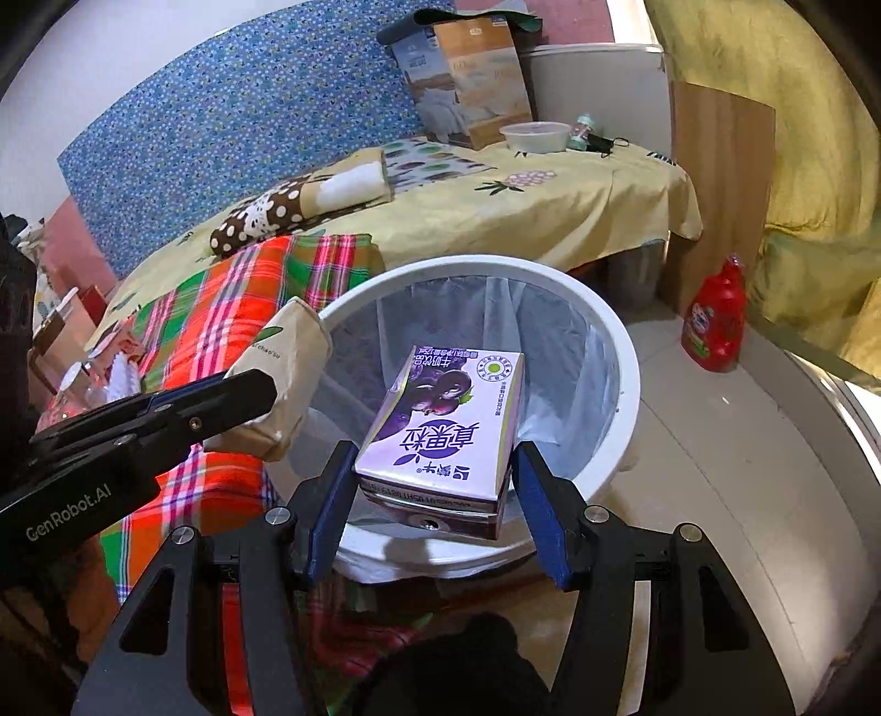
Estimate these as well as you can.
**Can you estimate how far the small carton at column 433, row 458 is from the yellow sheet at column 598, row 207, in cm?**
About 67.9 cm.

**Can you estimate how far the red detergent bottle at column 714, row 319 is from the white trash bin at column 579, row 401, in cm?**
About 70.9 cm.

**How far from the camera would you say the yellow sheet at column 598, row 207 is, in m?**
About 0.576 m.

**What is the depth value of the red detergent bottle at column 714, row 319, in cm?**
About 60.9 cm.

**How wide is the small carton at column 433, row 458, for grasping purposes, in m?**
About 0.050 m.

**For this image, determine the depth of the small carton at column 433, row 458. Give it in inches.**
About 4.2 in.

